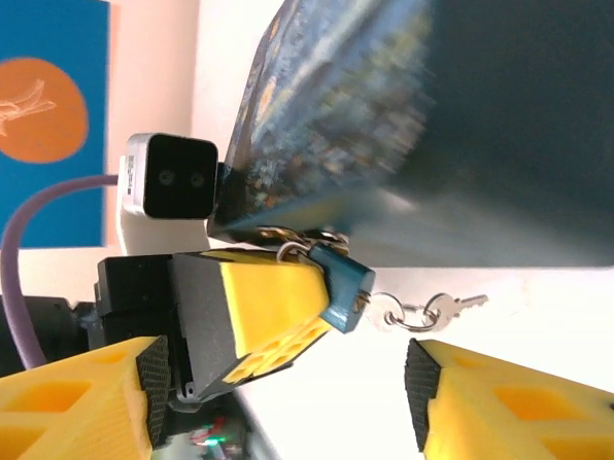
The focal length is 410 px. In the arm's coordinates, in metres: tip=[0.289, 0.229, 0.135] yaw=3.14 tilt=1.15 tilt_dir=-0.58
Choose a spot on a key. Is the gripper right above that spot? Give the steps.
Key: at (447, 308)
Where the gripper would land: (579, 311)
Offset right in the image ≈ -0.013 m
Offset up in the image ≈ 0.004 m
Image right, in the arm's axes = (cos(yaw), sin(yaw)) = (cos(3.14), sin(3.14)) = (-1.000, 0.002)
Image up, in the arm's axes = (-sin(yaw), cos(yaw)) = (-0.002, -1.000)
Move = offset right × image right + offset up × image up = -0.013 × (-1.000, 0.002) + 0.004 × (-0.002, -1.000) = (0.013, -0.004) m
Target = tip + move = (0.289, 0.229) + (0.013, -0.004) = (0.302, 0.225) m
Distance to move = √(0.013² + (-0.004)²) = 0.014 m
Lined up (within 0.02 m)? 0.014 < 0.02, so yes
